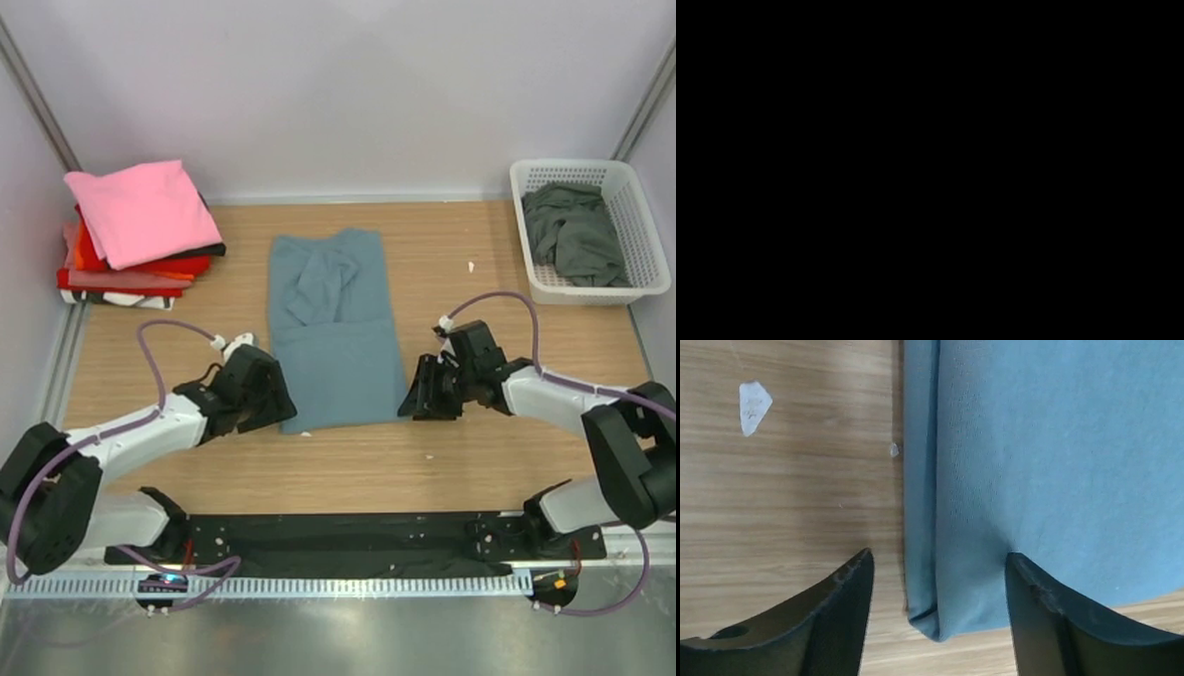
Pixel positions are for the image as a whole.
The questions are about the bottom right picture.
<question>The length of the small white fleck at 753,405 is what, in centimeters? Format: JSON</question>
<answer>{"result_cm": 1.4}</answer>
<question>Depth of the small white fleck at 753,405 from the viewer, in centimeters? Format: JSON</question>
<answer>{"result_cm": 11.9}</answer>
